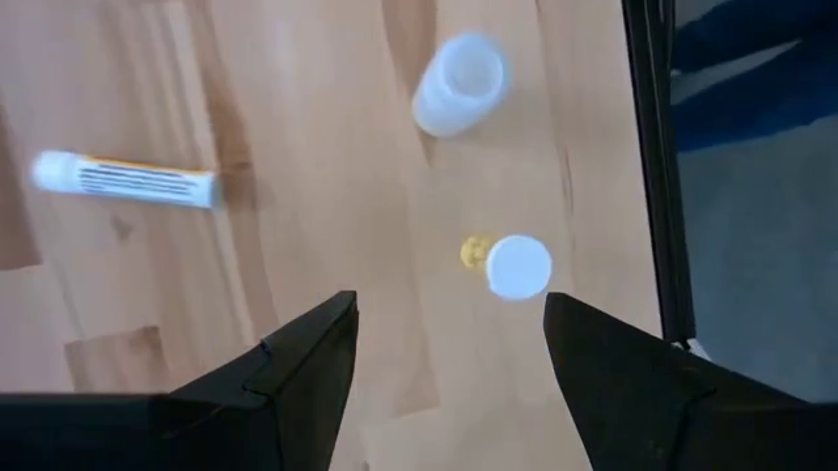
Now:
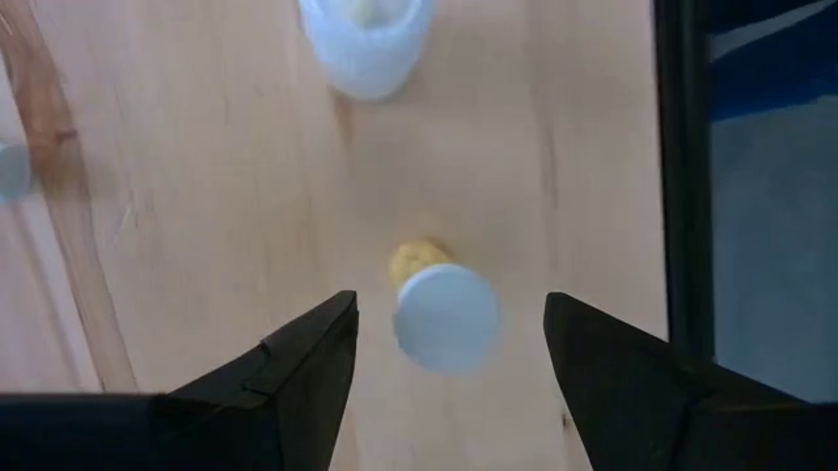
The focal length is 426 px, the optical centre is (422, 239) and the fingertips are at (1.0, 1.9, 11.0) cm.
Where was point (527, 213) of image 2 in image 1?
[552, 212]
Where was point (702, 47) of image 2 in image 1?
[667, 94]
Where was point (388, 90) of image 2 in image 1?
[459, 131]
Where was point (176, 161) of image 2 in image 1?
[315, 183]
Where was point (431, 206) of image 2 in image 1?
[487, 209]
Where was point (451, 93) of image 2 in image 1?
[499, 131]
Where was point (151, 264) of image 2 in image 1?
[295, 256]
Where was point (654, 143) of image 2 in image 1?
[637, 161]
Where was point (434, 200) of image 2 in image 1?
[488, 205]
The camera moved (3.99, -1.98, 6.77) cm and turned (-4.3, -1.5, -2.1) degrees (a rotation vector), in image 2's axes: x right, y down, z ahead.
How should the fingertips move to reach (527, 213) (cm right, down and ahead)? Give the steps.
Same point in image 1: (552, 212)
Lens distortion: small
With the camera's turn undone = (552, 212) rotated by (4.3, 1.5, 2.1) degrees = (567, 184)
Shift in x = 567 - 527 = 40 px
Pixels from centre = 567 - 422 = 145 px
Depth = (focal length * move right - pixels from centre * move ahead) / shift = (426 * 3.99 - 145 * 6.77) / 40 = (1699.74 - 981.65) / 40 = 718.09 / 40 = 18.0 cm
Right of the camera = (x - centre x) * depth / focal length = (527 - 422) * 18.0 / 426 = 4.4 cm
Down from the camera = (y - centre y) * depth / focal length = (213 - 239) * 18.0 / 426 = -1.1 cm
Offset = (right, down, depth) - fingertips = (4.4, -1.1, 18.0) - (1.0, 1.9, 11.0) = (3.4, -3.0, 7.0) cm
Would the fingertips close on that exact spot? no
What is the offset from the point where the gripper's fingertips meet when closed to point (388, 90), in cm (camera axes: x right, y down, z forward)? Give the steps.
Same point in image 1: (459, 131)
Lens distortion: small
With the camera's turn undone = (459, 131) rotated by (4.3, 1.5, 2.1) degrees = (476, 98)
Shift in x = 476 - 388 = 88 px
Pixels from centre = 476 - 422 = 54 px
Depth = (focal length * move right - pixels from centre * move ahead) / shift = (426 * 3.99 - 54 * 6.77) / 88 = (1699.74 - 365.58) / 88 = 1334.16 / 88 = 15.2 cm
Right of the camera = (x - centre x) * depth / focal length = (388 - 422) * 15.2 / 426 = -1.2 cm
Down from the camera = (y - centre y) * depth / focal length = (90 - 239) * 15.2 / 426 = -5.3 cm
Offset = (right, down, depth) - fingertips = (-1.2, -5.3, 15.2) - (1.0, 1.9, 11.0) = (-2.2, -7.2, 4.2) cm
Would the fingertips close on that exact spot? no
